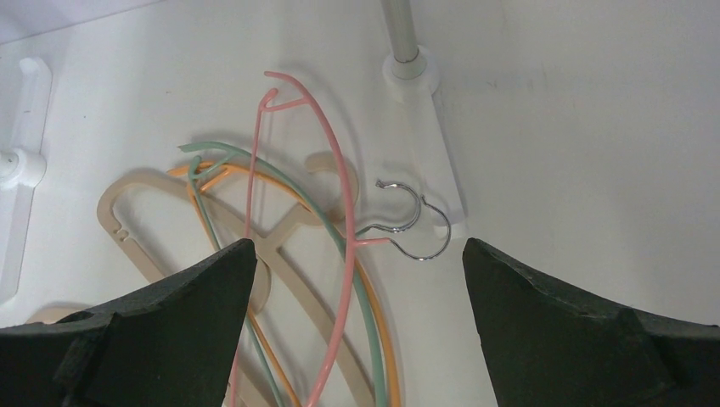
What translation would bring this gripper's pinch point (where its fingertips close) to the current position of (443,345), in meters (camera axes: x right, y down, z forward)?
(0.070, 0.104, 0.161)

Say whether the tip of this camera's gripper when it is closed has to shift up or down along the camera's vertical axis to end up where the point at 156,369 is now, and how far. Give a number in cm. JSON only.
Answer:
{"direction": "down", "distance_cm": 1.8}

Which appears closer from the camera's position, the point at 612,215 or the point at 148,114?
the point at 612,215

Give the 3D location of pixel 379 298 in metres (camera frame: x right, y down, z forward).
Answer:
(0.015, 0.087, 0.334)

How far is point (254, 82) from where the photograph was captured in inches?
17.95

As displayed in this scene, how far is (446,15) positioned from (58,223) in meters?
0.54

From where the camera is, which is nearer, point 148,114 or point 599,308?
point 599,308

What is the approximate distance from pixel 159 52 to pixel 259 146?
248 millimetres

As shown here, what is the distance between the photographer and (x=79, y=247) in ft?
1.42

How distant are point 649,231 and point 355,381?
27.9cm

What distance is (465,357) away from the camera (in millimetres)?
303

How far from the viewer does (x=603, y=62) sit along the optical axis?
0.36 m

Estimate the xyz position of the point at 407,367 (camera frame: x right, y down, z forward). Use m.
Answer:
(0.037, 0.140, 0.311)

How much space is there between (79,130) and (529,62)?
1.905ft

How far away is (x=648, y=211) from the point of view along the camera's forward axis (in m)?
0.31

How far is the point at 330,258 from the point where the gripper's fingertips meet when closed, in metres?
0.21

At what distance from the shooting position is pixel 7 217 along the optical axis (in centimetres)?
45.2

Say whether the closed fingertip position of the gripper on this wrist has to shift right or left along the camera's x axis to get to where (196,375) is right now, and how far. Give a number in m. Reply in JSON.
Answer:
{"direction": "left", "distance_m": 0.042}

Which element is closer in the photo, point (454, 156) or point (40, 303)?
point (454, 156)

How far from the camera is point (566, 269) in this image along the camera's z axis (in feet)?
1.01

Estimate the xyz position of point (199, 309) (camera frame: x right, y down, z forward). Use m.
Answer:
(-0.043, 0.028, 0.097)

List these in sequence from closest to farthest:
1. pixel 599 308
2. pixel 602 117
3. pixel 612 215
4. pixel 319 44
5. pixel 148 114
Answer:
1. pixel 599 308
2. pixel 612 215
3. pixel 602 117
4. pixel 319 44
5. pixel 148 114

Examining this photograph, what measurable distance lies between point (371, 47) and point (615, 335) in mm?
427

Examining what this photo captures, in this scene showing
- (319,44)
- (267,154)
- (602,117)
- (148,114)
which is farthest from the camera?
(148,114)

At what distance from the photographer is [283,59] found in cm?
45.8

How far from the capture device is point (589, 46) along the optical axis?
0.37 metres

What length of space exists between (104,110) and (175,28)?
0.15 metres
